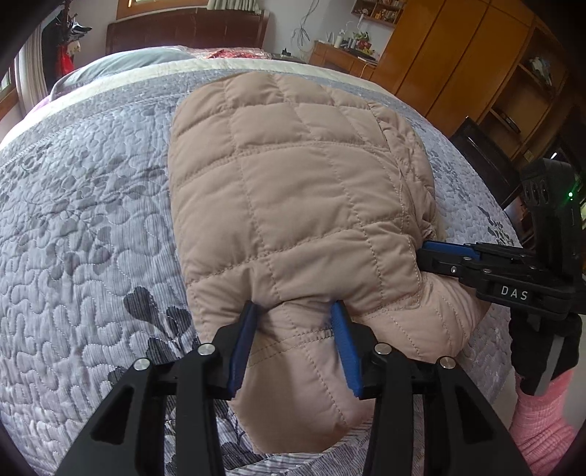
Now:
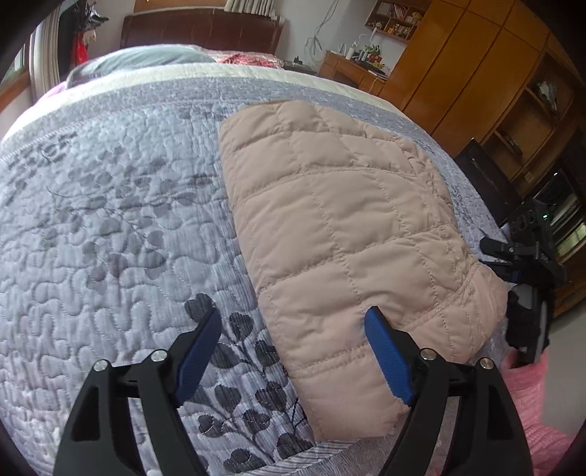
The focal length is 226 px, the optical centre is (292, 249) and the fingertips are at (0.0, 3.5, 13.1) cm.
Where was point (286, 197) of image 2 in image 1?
[213, 185]
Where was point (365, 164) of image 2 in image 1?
[317, 138]
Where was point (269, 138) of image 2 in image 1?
[209, 119]
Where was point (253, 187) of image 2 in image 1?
[186, 175]
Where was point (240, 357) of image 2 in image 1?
[176, 354]
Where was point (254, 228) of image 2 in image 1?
[182, 220]
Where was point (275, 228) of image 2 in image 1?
[199, 220]
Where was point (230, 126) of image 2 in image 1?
[177, 113]
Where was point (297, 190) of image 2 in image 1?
[225, 176]
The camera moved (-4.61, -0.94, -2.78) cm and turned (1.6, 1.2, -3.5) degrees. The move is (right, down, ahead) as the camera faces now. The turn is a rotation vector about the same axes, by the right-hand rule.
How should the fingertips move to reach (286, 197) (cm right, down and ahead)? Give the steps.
In image 1: (213, 185)
Lens distortion: too large to triangulate
Estimated depth ≈ 15.4 cm
Right of the camera = (x - centre x) * depth / focal length = (286 - 292) * 15.4 / 226 = -0.4 cm
Down from the camera = (y - centre y) * depth / focal length = (197 - 249) * 15.4 / 226 = -3.5 cm
From the fingertips = (right, down, depth) - fingertips = (-0.4, -3.5, 15.4) - (0.0, 3.5, 13.1) = (-0.4, -7.0, 2.3) cm
Between the fingers? no
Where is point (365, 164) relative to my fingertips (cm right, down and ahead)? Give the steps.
In image 1: (317, 138)
Lens distortion: too large to triangulate
Estimated depth ≈ 17.4 cm
Right of the camera ≈ 6.2 cm
Down from the camera ≈ -7.1 cm
From the fingertips = (right, down, depth) - fingertips = (6.2, -7.1, 17.4) - (0.0, 3.5, 13.1) = (6.2, -10.6, 4.3) cm
Between the fingers? no
